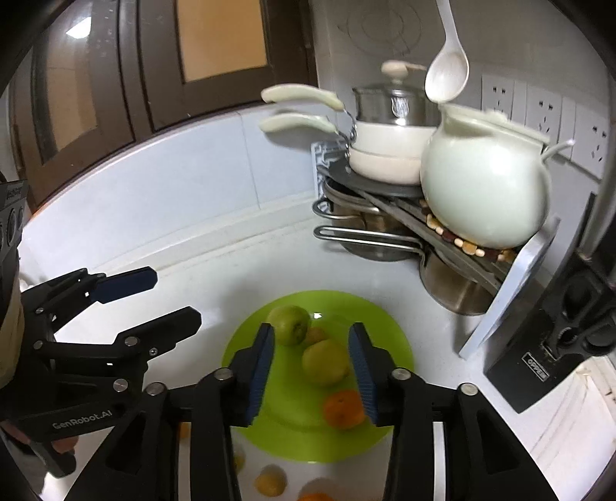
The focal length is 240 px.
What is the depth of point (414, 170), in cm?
27.7
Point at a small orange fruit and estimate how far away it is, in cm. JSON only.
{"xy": [343, 409], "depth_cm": 18.4}
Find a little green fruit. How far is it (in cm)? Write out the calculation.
Position in the image: (289, 322)
Edge pixels: (266, 317), (306, 331)
Apparent size = √((306 - 266)² + (331 - 317)²) = 42 px
Physical size ≈ 4.8 cm
Depth = focal length · physical size / apparent size = 240 · 4.8 / 42 = 27.4 cm
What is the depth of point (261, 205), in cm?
46.7
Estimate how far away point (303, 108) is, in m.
0.377
